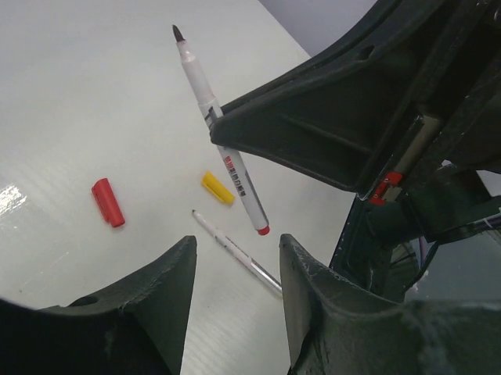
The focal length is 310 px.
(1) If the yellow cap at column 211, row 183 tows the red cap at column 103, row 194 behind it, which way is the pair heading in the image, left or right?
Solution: Right.
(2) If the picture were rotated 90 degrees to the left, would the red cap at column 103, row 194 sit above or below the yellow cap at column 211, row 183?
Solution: Below.
